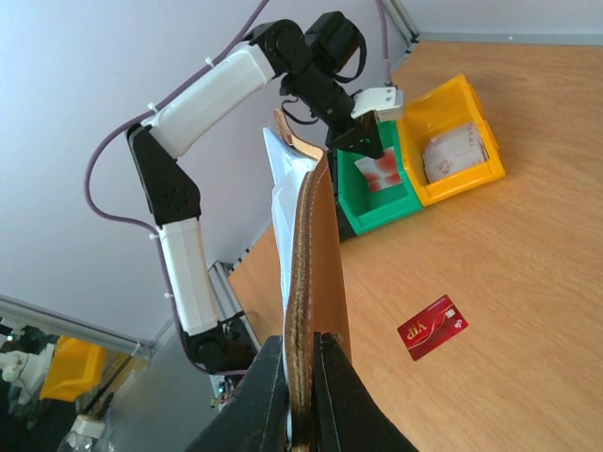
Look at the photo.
The breadth of the red credit card near 440,320 is about 0.05 m.
The estimate for the length of the red credit card near 440,320 is 0.08 m.
